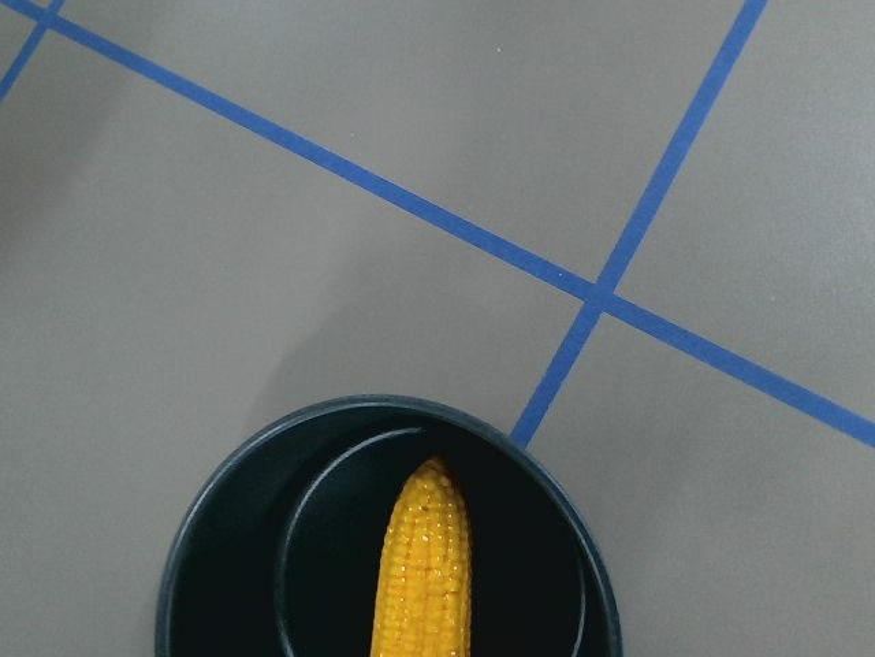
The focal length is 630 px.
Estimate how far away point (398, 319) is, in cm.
33.4
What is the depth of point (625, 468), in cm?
29.9
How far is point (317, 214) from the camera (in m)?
0.354
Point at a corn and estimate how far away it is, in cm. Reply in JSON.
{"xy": [421, 576], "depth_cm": 26.7}
